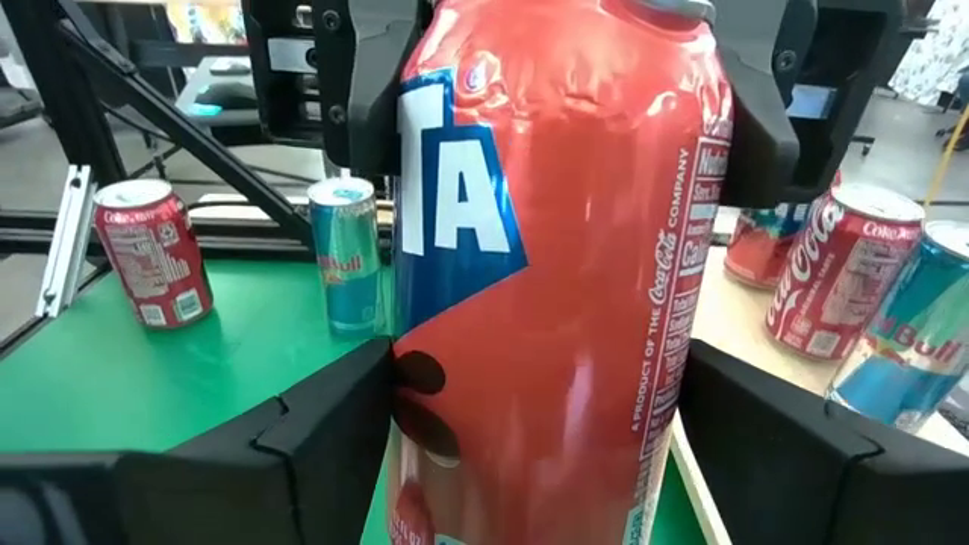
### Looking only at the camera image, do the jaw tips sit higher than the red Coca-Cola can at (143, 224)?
No.

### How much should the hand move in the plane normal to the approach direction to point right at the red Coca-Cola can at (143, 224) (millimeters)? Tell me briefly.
Move 287 millimeters left and 43 millimeters down.

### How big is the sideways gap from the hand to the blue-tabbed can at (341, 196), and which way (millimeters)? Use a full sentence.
The side offset from the fingertips to the blue-tabbed can at (341, 196) works out to 129 millimeters left.

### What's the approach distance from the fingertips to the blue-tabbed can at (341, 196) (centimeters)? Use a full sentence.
Along the gripper's pointing direction, the blue-tabbed can at (341, 196) lies ahead of the fingertips by 28.9 centimeters.

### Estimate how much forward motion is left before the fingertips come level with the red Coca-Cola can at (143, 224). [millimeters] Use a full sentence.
The red Coca-Cola can at (143, 224) lies ahead of the gripper tips, along the gripper axis, by 278 millimeters.

